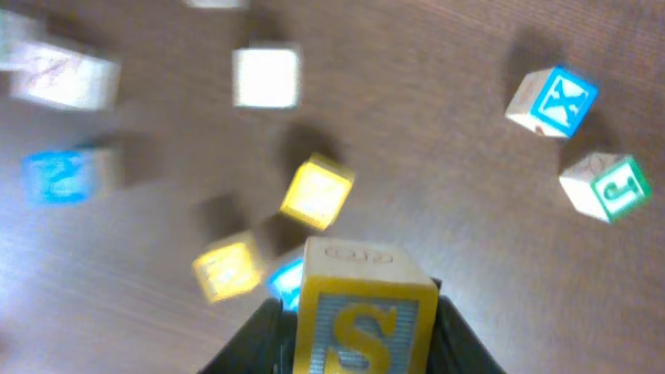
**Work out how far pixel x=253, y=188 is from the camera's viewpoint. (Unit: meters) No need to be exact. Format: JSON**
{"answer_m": 0.24}

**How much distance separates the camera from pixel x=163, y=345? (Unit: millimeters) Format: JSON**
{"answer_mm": 253}

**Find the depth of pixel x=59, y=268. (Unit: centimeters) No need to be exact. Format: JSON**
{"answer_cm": 24}

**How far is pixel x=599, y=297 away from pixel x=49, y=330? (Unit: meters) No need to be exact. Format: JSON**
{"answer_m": 0.39}

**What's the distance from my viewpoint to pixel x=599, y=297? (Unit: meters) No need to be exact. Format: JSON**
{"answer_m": 0.26}

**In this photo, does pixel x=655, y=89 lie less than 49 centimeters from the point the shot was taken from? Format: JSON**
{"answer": true}

